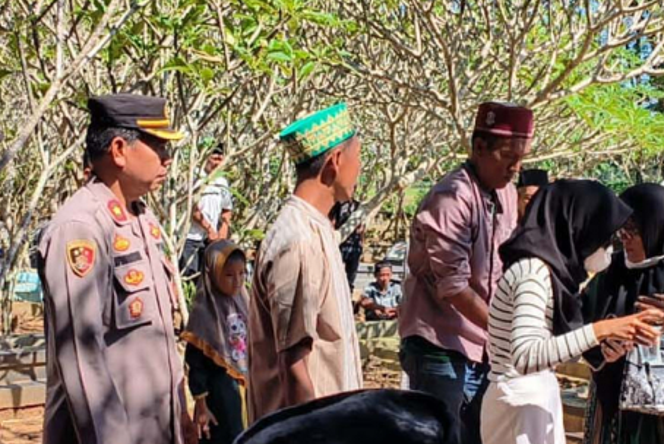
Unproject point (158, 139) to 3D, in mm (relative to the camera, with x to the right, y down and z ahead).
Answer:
(-539, -257, 3057)

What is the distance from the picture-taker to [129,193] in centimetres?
305

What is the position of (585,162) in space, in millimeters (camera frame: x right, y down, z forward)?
(4666, -1100, 17064)

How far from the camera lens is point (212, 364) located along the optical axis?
4512mm

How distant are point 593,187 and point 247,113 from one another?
5567 millimetres

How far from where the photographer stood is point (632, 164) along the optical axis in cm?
2412

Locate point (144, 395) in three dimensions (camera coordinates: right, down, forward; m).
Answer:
(-0.56, 0.52, 2.88)

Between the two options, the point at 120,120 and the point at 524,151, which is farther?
the point at 524,151

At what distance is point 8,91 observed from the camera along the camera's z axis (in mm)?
10228

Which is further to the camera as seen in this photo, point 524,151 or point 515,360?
point 524,151

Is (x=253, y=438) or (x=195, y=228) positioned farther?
(x=195, y=228)

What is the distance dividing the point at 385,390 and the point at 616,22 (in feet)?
17.6

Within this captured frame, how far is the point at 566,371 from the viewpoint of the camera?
25.4 feet

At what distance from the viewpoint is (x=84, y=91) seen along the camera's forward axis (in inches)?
258

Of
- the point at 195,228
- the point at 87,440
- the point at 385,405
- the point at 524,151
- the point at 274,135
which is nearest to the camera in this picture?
the point at 385,405

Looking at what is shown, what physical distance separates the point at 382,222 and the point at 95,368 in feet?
69.7

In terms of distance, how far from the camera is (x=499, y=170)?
3.64m

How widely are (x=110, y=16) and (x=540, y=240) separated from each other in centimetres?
289

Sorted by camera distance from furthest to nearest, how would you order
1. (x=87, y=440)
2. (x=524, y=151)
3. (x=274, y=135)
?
(x=274, y=135)
(x=524, y=151)
(x=87, y=440)

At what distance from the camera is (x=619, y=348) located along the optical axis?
2.78 metres

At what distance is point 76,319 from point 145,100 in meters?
0.73

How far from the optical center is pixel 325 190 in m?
2.83

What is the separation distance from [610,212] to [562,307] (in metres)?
0.32
